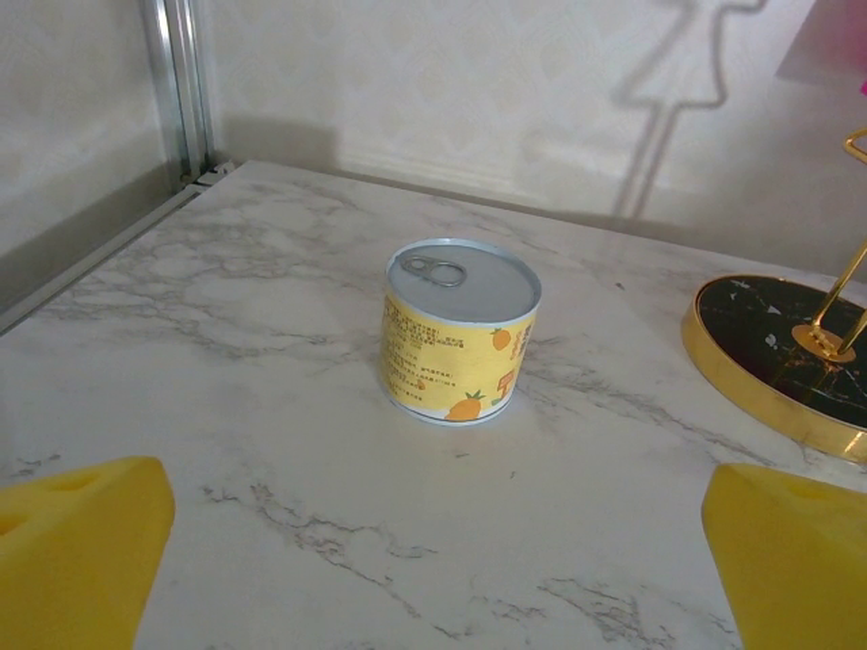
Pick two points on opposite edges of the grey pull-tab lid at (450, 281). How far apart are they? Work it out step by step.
Real span ≈ 7.2 cm
Opposite edges: (388, 277), (538, 287)
Span in the image = √((538 - 388)² + (287 - 277)²) = 150 px
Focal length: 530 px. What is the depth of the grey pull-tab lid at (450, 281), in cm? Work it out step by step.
Distance = focal length × real span / span in the image = 530 × 7.2 / 150 = 25.4 cm
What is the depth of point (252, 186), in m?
0.44
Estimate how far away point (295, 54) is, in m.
0.45
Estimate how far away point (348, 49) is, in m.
0.44
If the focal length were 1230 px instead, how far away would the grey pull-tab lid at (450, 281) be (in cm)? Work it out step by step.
Distance = focal length × real span / span in the image = 1230 × 7.2 / 150 = 59.0 cm
